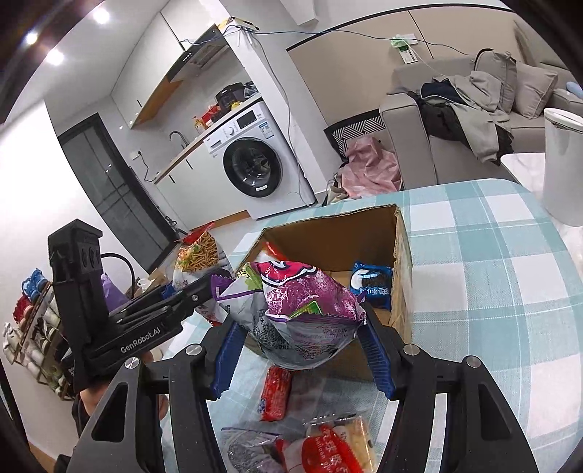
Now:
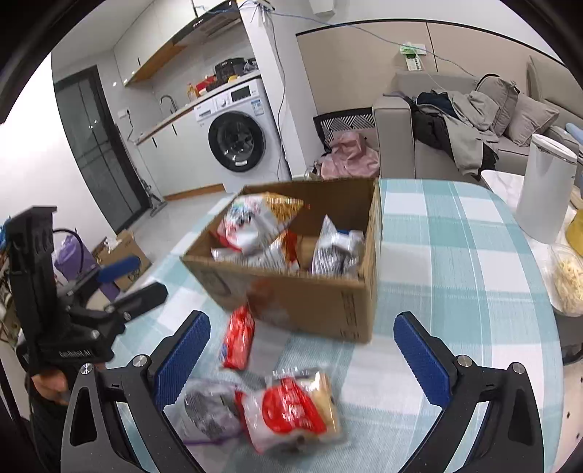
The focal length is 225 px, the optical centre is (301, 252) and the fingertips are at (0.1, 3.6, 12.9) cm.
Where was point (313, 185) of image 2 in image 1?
[335, 219]
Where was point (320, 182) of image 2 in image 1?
[341, 216]
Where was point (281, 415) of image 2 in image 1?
[320, 464]
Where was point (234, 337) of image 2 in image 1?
[271, 392]
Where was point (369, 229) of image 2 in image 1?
[395, 264]
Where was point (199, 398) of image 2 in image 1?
[241, 450]
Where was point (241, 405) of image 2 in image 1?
[282, 453]
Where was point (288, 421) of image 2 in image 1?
[325, 469]
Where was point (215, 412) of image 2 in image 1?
[258, 460]
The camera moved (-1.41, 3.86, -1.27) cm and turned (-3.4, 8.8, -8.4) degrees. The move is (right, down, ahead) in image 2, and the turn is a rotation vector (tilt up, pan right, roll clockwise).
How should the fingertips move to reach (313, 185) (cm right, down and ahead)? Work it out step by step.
Same point in image 1: (335, 219)
Lens distortion: too large to triangulate
Estimated depth ≈ 30.6 cm
Right of the camera ≈ 1.7 cm
Down from the camera ≈ -9.5 cm
From the fingertips = (right, down, depth) - fingertips = (1.7, -9.5, 30.6) - (0.1, 3.6, 12.9) = (1.6, -13.1, 17.7) cm
Would closing now pinch that exact spot? no
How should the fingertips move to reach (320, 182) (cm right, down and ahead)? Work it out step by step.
Same point in image 1: (341, 216)
Lens distortion: too large to triangulate
Estimated depth ≈ 29.9 cm
Right of the camera ≈ 2.6 cm
Down from the camera ≈ -9.6 cm
From the fingertips = (right, down, depth) - fingertips = (2.6, -9.6, 29.9) - (0.1, 3.6, 12.9) = (2.5, -13.2, 17.0) cm
Would closing now pinch that exact spot? no
